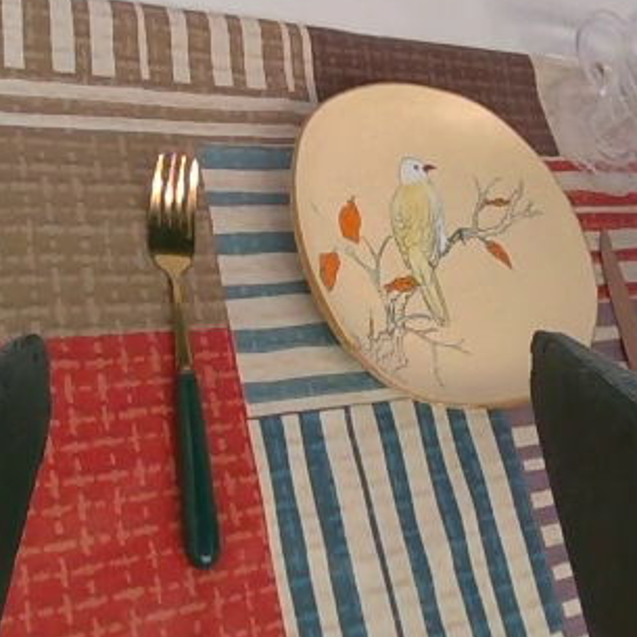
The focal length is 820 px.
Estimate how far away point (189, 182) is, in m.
0.410
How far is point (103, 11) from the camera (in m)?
0.436
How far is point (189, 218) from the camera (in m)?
0.405
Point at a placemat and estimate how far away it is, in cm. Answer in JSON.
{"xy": [385, 606], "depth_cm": 36.9}
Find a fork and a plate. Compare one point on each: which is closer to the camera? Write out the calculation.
Fork: at (172, 220), depth ~ 40.1 cm
Plate: at (441, 243), depth ~ 46.7 cm
Comparison: 40.1 < 46.7
Answer: fork
